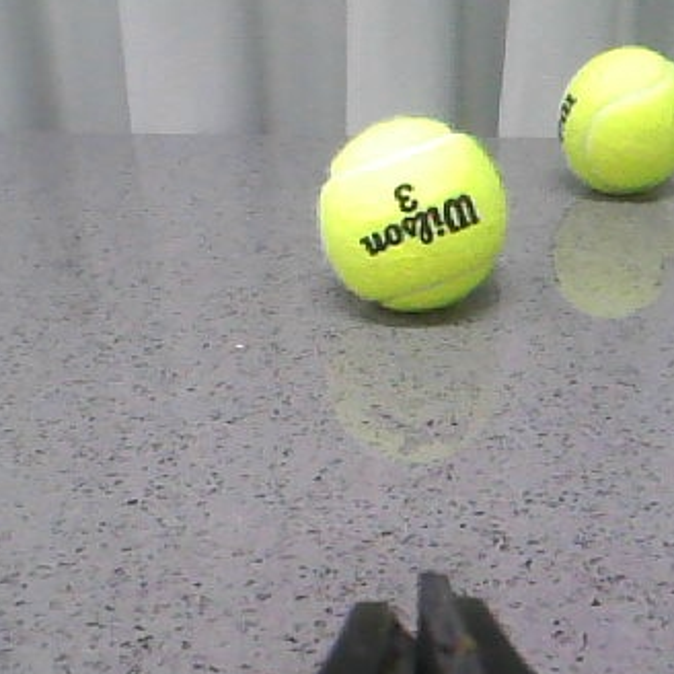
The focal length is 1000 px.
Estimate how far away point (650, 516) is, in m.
0.25
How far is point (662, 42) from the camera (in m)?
0.60
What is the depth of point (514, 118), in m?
0.62
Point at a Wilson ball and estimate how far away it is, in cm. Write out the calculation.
Position in the image: (414, 196)
Opposite edges: (412, 118), (412, 311)
Apparent size = 311 - 118 = 193 px
Actual size ≈ 6.6 cm
Distance from the camera = focal length · actual size / apparent size = 1000 · 6.6 / 193 = 34.2 cm
